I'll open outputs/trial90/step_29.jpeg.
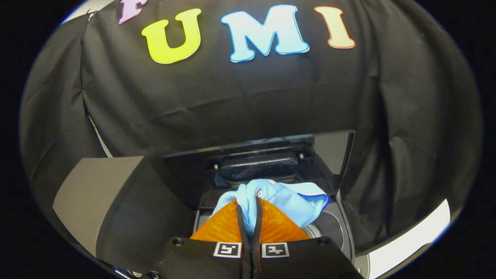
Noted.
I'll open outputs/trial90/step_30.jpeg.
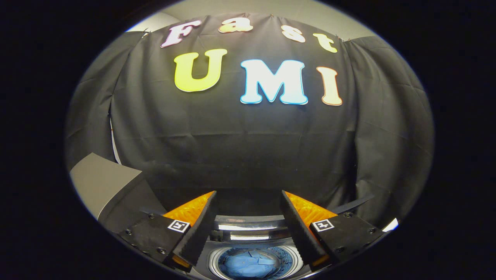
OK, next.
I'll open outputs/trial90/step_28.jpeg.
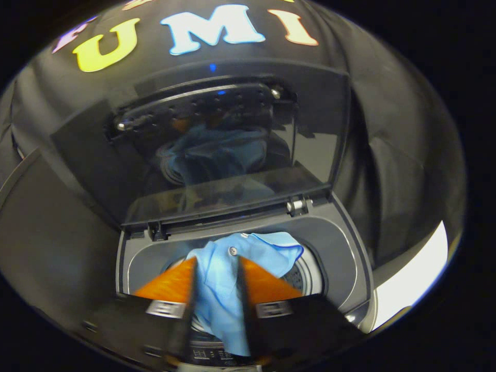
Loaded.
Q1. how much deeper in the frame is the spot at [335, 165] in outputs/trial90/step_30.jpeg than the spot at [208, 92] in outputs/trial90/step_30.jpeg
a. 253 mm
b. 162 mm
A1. b

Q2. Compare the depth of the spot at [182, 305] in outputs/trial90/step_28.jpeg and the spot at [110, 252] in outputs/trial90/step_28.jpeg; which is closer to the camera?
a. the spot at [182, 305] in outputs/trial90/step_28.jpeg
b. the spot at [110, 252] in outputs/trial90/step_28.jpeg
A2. a

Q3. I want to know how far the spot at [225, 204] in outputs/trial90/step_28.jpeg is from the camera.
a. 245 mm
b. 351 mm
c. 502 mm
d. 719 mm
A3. a

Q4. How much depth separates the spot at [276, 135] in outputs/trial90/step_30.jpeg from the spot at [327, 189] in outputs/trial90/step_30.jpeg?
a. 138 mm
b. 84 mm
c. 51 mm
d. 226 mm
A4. a

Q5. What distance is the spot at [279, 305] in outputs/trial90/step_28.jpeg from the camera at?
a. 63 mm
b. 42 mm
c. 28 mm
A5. a

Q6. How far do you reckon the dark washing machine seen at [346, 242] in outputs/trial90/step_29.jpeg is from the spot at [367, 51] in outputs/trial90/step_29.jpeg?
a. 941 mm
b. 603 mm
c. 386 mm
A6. a

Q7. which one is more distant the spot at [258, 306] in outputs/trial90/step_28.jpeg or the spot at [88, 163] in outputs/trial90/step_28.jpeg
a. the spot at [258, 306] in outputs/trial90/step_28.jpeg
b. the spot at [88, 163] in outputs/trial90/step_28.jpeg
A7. b

